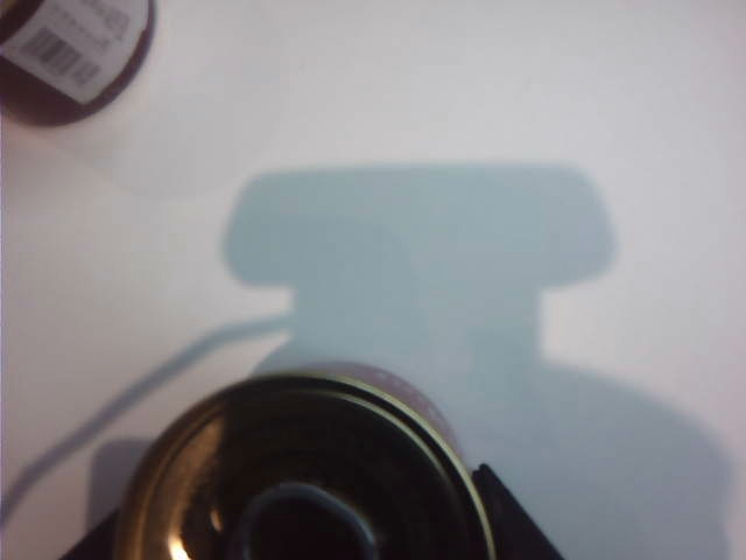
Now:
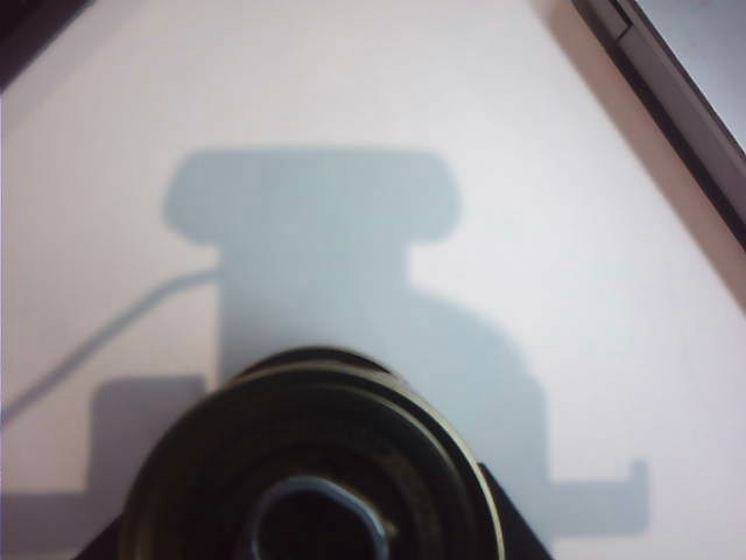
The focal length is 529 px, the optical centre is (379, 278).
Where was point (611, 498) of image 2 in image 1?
out of view
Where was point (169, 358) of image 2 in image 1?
out of view
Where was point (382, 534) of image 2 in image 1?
moved
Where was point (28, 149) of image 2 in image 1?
out of view
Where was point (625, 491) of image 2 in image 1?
out of view
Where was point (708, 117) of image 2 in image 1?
out of view
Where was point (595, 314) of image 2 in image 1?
out of view
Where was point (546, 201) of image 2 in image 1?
out of view
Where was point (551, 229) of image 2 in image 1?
out of view
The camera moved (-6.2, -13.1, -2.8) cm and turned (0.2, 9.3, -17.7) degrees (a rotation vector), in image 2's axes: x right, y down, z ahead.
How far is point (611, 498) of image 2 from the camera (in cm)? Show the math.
Match in image 1: out of view, so can't triangulate
Estimated depth ≈ 15.1 cm
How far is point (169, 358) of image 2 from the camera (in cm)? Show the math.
Match in image 1: out of view, so can't triangulate
Estimated depth ≈ 14.9 cm
